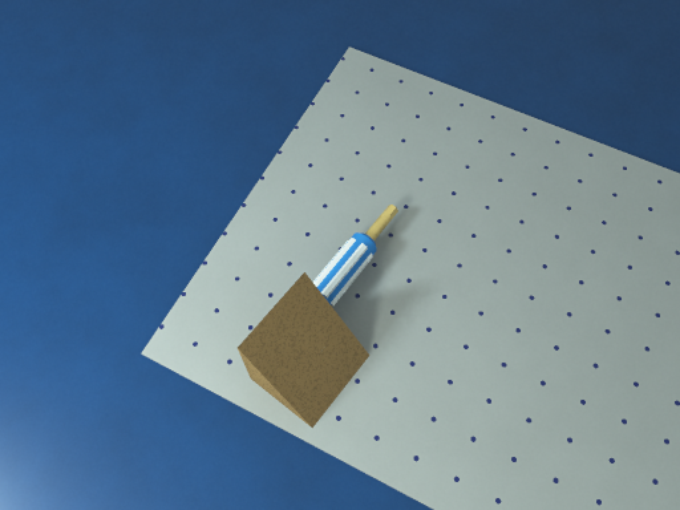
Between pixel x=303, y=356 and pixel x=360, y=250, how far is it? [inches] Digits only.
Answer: 4
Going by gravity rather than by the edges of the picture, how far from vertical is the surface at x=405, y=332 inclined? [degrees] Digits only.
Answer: 90
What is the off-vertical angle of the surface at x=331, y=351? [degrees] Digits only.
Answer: 40
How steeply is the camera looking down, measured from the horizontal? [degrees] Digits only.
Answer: 63
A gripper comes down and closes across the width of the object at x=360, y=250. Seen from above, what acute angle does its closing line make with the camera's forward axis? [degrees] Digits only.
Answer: 53
